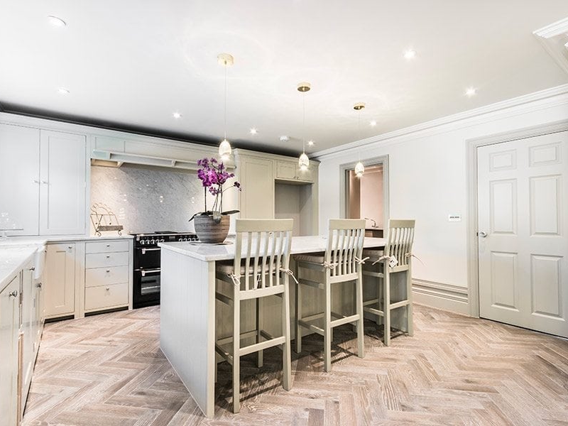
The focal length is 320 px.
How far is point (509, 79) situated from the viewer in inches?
116

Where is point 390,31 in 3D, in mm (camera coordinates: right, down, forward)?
(729, -1236, 2173)

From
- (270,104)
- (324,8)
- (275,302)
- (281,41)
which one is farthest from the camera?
(270,104)

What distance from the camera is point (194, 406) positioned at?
6.58ft

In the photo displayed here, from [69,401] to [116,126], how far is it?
3.42 m

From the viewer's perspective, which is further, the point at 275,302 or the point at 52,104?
the point at 52,104

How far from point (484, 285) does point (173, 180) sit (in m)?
4.48

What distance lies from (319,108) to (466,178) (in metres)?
1.96

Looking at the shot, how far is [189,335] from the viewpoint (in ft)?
7.16

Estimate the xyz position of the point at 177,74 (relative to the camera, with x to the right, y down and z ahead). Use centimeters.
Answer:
(-93, -121, 281)

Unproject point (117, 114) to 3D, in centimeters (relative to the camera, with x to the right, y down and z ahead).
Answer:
(-201, -119, 389)

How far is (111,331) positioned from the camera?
332 cm

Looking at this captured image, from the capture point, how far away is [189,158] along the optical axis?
4.76 metres

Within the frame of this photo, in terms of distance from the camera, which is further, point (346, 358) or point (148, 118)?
point (148, 118)

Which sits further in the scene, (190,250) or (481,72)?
(481,72)

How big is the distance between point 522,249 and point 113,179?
5.13 m

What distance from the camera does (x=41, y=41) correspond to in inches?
90.7

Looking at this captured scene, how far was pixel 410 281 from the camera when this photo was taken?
10.3 feet

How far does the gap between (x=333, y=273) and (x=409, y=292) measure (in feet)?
3.53

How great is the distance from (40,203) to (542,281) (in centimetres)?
554

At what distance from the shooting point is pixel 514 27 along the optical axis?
2.13 metres

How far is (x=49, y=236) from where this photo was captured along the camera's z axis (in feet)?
12.3

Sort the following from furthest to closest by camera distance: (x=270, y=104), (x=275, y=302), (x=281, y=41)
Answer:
(x=270, y=104)
(x=275, y=302)
(x=281, y=41)
